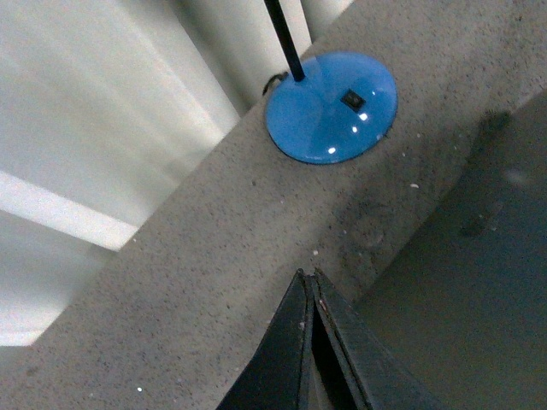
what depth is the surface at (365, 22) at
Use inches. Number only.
15.8
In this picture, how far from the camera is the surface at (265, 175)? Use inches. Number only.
14.2
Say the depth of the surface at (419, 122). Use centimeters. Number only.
32.8
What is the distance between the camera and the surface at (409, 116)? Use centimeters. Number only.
33.3
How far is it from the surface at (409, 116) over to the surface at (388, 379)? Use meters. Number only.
0.319
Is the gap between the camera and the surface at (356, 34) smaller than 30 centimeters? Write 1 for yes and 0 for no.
0
